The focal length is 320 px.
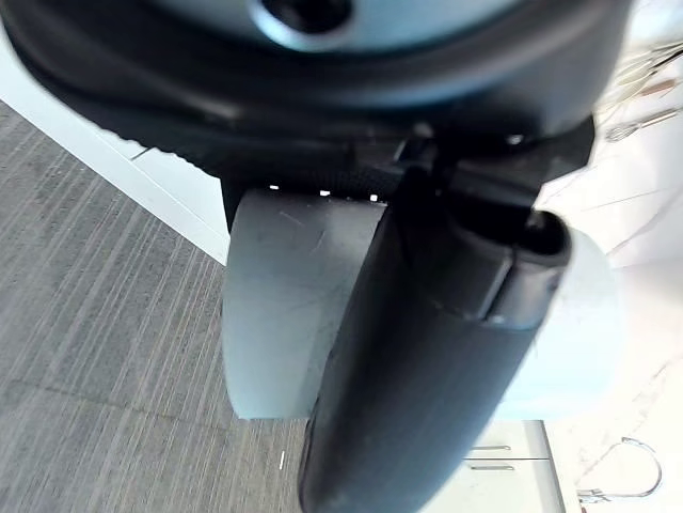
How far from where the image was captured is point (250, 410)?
90 millimetres

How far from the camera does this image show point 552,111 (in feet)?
0.165

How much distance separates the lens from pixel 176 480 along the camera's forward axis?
2.463 feet

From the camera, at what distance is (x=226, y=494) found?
849 millimetres

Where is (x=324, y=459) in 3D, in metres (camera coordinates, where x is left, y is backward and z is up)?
(0.007, -0.073, -0.043)

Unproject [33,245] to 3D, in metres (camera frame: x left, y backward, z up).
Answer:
(0.623, -0.619, 0.048)

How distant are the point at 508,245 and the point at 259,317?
2.38 inches

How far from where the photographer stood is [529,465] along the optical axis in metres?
1.059

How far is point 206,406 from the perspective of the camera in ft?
2.816

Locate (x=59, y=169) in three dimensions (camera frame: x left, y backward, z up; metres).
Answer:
(0.638, -0.690, 0.215)

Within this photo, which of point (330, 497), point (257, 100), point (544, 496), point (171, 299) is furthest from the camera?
point (544, 496)

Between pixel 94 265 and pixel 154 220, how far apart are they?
197mm

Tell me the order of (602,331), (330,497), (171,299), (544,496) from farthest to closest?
(544,496) > (171,299) > (602,331) > (330,497)

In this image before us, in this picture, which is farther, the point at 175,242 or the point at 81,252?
the point at 175,242

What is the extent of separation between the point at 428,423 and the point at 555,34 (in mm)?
63

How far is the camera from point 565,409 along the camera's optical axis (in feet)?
0.332

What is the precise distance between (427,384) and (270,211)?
63 millimetres

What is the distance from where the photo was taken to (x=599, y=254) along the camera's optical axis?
0.105 m

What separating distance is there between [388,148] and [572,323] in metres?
0.084

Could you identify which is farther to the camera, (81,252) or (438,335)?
(81,252)

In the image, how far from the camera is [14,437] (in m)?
0.530

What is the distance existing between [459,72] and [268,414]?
8.9 centimetres
